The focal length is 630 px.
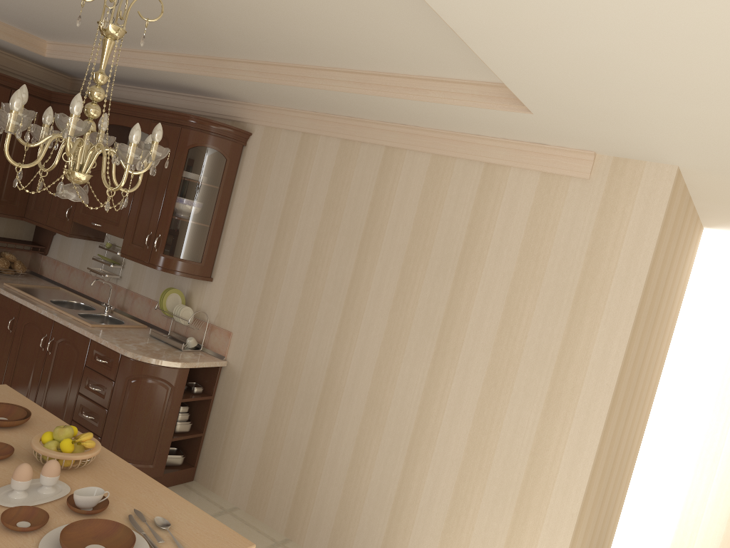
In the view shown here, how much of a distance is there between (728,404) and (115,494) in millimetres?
4497

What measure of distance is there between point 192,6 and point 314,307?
5.85 feet

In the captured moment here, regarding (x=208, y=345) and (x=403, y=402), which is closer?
(x=403, y=402)

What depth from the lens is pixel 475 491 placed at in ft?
10.4

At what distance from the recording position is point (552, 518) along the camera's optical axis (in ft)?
9.77

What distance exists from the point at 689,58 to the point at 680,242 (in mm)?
2145

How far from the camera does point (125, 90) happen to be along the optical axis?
4.87 m

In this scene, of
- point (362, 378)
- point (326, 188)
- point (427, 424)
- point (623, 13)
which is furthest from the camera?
point (326, 188)

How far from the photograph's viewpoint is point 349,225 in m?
3.71

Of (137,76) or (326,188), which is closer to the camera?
(326,188)

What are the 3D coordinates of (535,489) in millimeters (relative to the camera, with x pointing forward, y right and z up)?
(3029, 818, -1033)

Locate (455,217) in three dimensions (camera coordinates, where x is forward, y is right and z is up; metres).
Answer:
(3.37, 0.48, 0.30)

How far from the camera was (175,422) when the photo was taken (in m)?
3.86

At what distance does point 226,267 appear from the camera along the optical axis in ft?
13.8

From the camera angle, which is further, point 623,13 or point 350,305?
point 350,305

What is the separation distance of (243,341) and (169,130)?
57.8 inches

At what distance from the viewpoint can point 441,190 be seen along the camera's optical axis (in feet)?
11.2

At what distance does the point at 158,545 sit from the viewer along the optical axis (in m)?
1.91

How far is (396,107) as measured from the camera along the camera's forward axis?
3149mm

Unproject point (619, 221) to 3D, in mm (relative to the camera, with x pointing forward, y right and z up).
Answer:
(2937, 1184, 243)

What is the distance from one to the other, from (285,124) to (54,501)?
2.66 meters

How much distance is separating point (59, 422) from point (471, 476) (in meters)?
1.94

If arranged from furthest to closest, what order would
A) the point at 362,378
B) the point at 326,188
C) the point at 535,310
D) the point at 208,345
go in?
the point at 208,345 → the point at 326,188 → the point at 362,378 → the point at 535,310
